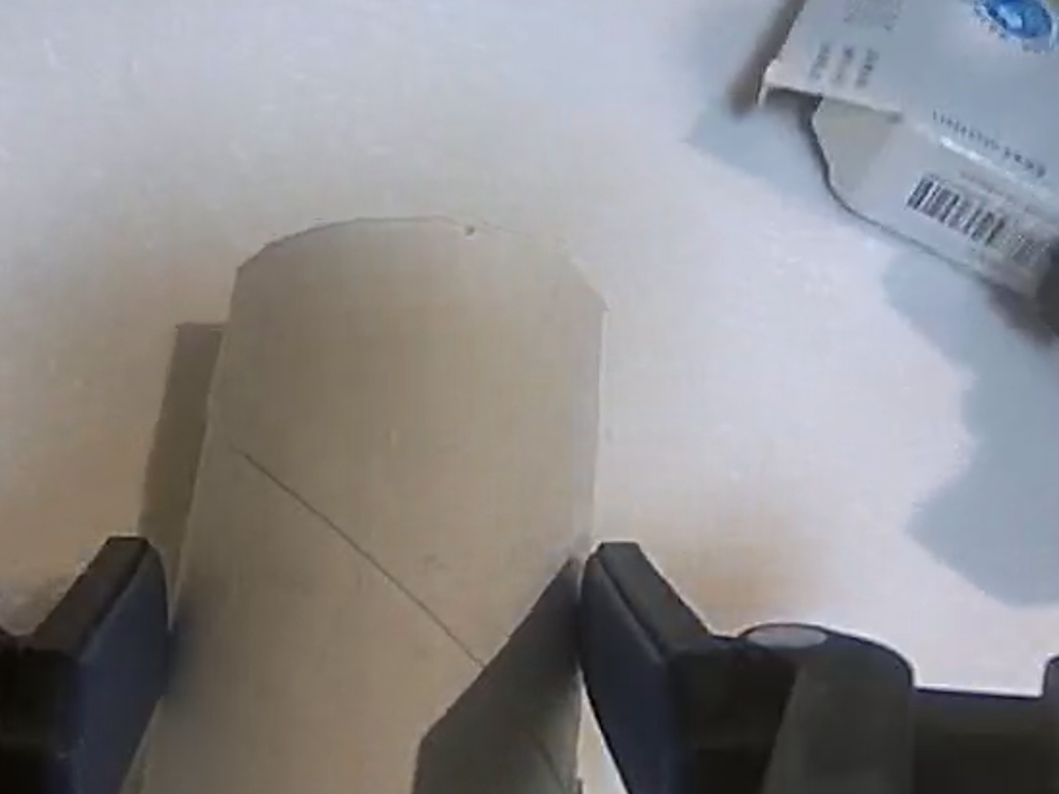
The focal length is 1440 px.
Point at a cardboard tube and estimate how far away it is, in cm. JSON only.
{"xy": [356, 783], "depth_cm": 12.2}
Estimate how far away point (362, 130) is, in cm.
23.8
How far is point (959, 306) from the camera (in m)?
0.230
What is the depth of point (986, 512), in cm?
20.6
